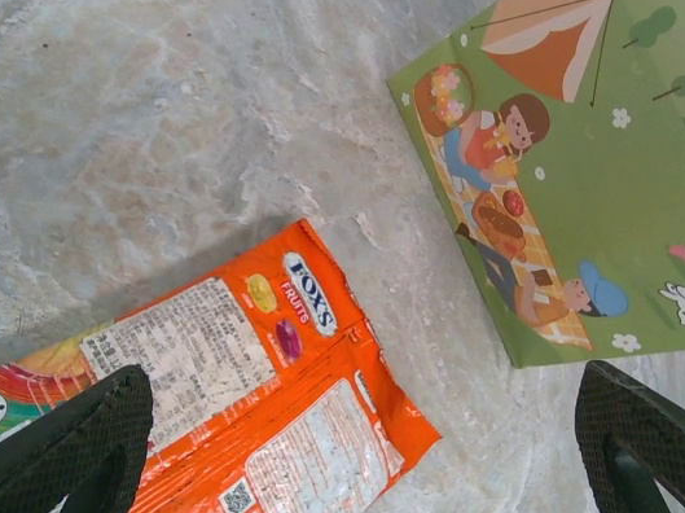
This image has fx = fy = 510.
Suppose the barcode near (236, 499) gets flicked horizontally so it leaves the picture as soon as possible. Does it go right or left?
left
Nudging the barcode near (236, 499) sideways with fingers on its left side in the camera's view: toward the gripper or away from the gripper?
toward the gripper
